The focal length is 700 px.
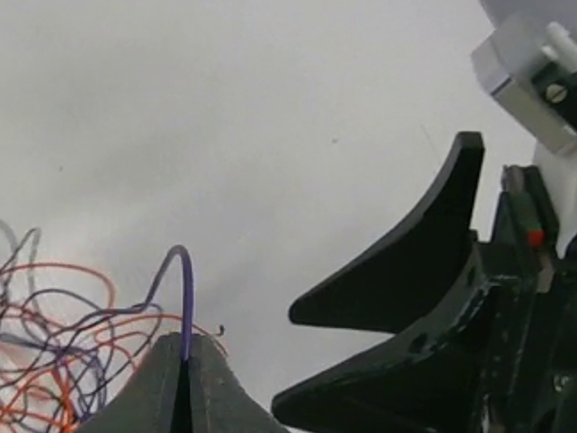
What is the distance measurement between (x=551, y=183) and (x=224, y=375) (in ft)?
0.604

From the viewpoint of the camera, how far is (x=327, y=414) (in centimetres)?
28.5

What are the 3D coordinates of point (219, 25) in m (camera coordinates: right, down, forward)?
(-0.054, -0.139, 0.521)

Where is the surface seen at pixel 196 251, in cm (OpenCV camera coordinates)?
(-6.4, 2.3, 46.1)

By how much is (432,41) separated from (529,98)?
15.84 inches

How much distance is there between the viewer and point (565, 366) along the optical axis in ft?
0.861

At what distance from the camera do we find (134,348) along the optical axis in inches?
16.67

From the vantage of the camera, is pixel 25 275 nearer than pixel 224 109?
Yes

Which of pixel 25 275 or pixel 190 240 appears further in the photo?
pixel 190 240

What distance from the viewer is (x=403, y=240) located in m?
0.324

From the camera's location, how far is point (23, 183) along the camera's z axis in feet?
1.373

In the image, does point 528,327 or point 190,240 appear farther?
point 190,240

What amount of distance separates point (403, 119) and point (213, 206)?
0.633 ft

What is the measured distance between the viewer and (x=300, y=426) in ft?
0.956

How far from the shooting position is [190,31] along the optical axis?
508mm

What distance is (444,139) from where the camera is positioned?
605mm

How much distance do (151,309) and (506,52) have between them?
0.271 meters
